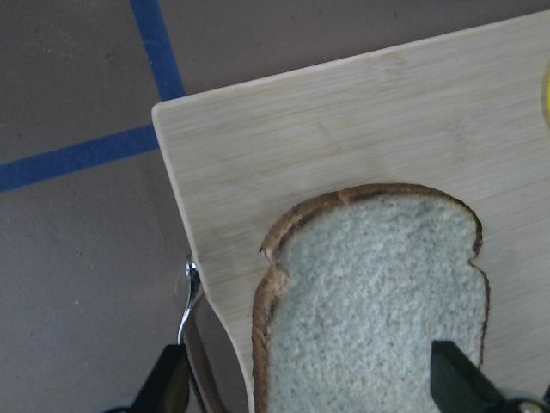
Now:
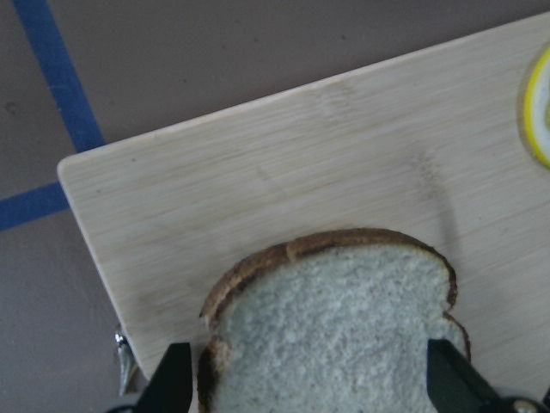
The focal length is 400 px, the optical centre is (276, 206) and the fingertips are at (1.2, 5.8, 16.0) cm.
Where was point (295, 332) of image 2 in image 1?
[342, 268]
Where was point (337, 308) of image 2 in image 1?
[379, 249]
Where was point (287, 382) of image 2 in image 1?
[332, 311]
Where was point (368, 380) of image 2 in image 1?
[400, 315]
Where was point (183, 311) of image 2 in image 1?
[246, 245]
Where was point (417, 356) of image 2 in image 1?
[443, 297]
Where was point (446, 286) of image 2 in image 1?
[473, 236]
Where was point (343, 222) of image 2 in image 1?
[387, 177]
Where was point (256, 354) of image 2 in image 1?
[308, 284]
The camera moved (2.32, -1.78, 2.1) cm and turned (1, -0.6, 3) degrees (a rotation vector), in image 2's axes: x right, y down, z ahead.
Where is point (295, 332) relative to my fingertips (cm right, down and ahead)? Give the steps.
Same point in image 1: (342, 268)
Lens distortion: small
Corrected for the turn = (342, 268) rotated by (-1, 0.6, -3) degrees = (350, 272)
Disparity in y = 272 − 332 = -60 px
Pixels from centre = 272 − 206 = 66 px
Depth = (focal length × move down − pixels from centre × move ahead) / disparity = (400 × (-1.78) − 66 × 2.1) / (-60) = (-712 − 138.6) / (-60) = -850.6 / (-60) = 14.2 cm
Right of the camera = (x − centre x) × depth / focal length = (295 − 276) × 14.2 / 400 = 0.7 cm
Down from the camera = (y − centre y) × depth / focal length = (332 − 206) × 14.2 / 400 = 4.5 cm
From the fingertips = (right, down, depth) − fingertips = (0.7, 4.5, 14.2) − (1.2, 5.8, 16.0) = (-0.5, -1.3, -1.8) cm
Between the fingers? maybe
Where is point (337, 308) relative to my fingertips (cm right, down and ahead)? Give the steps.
Same point in image 1: (379, 249)
Lens distortion: small
Corrected for the turn = (379, 249) rotated by (-1, 0.6, -3) degrees = (386, 251)
Disparity in y = 251 − 308 = -57 px
Pixels from centre = 251 − 206 = 45 px
Depth = (focal length × move down − pixels from centre × move ahead) / disparity = (400 × (-1.78) − 45 × 2.1) / (-57) = (-712 − 94.5) / (-57) = -806.5 / (-57) = 14.1 cm
Right of the camera = (x − centre x) × depth / focal length = (337 − 276) × 14.1 / 400 = 2.2 cm
Down from the camera = (y − centre y) × depth / focal length = (308 − 206) × 14.1 / 400 = 3.6 cm
From the fingertips = (right, down, depth) − fingertips = (2.2, 3.6, 14.1) − (1.2, 5.8, 16.0) = (1.0, -2.2, -1.9) cm
Between the fingers? no
